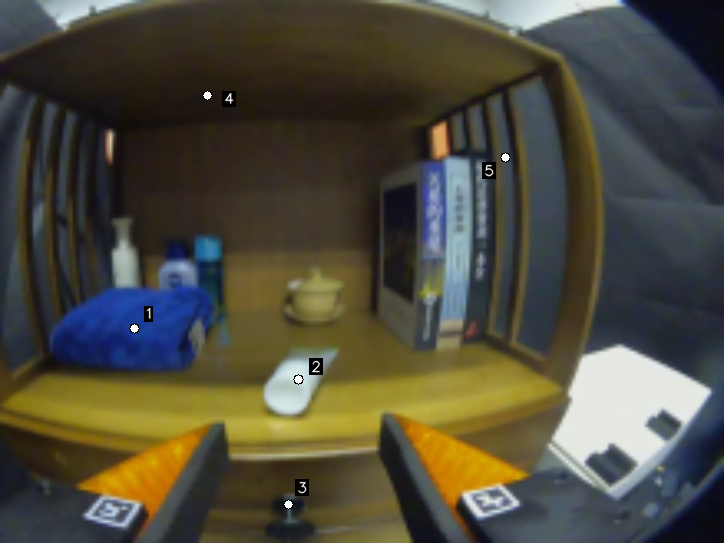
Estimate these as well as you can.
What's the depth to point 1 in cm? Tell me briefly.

27.6 cm from the camera.

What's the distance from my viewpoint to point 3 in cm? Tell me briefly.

Depth: 19.4 cm.

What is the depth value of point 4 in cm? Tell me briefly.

Close to 36.4 cm.

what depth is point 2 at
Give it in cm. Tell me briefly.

Approximately 23.1 cm.

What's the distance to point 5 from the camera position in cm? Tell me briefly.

It's roughly 37.1 cm from the lens.

